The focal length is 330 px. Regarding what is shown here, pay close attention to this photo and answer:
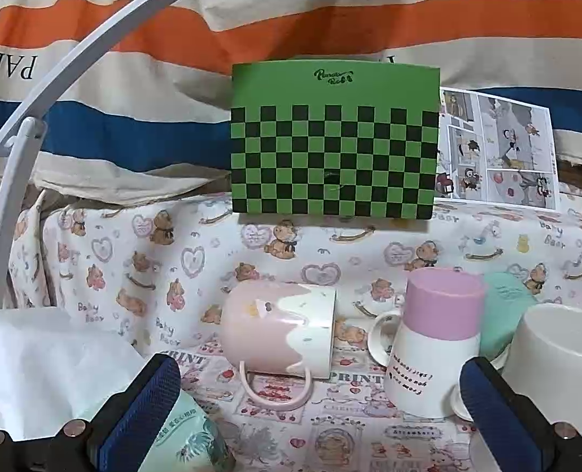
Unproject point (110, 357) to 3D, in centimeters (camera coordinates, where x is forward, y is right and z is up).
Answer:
(16.7, -10.9, -6.9)

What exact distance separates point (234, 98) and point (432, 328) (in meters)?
0.238

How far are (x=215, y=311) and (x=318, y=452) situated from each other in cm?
17.3

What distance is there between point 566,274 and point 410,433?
246 millimetres

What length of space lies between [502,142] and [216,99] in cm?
35.6

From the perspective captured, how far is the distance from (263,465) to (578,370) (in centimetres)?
19.8

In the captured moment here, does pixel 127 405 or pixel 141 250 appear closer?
pixel 127 405

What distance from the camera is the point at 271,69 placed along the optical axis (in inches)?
9.84

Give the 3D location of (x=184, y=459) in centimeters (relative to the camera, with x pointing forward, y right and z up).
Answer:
(14.2, -6.0, -11.8)

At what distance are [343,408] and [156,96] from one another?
1.165 feet

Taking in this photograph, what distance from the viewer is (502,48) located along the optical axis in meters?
0.335

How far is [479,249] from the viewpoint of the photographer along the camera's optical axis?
0.922 feet

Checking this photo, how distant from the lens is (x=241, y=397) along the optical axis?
0.829ft

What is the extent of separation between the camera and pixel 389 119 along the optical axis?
0.814 ft

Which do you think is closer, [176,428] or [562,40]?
[176,428]

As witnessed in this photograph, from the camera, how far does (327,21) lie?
31.5 centimetres

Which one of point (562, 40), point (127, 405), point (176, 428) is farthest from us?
point (562, 40)

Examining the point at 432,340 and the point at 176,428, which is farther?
the point at 432,340

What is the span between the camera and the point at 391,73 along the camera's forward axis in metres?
0.237

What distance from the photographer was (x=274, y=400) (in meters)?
0.243

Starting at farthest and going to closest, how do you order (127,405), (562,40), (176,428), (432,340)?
(562,40)
(432,340)
(176,428)
(127,405)

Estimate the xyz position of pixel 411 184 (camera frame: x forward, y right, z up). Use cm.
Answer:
(26.0, 9.8, 4.3)

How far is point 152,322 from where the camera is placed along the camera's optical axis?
351 mm
